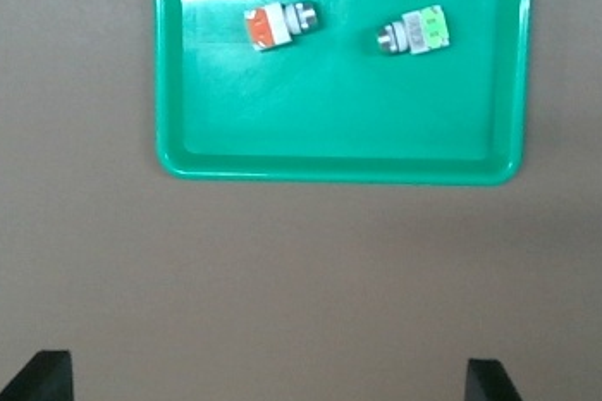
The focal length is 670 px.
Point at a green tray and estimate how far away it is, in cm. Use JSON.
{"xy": [324, 107], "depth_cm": 63.6}
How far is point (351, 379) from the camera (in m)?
0.68
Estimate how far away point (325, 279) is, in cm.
66.1
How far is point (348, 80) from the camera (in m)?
0.63
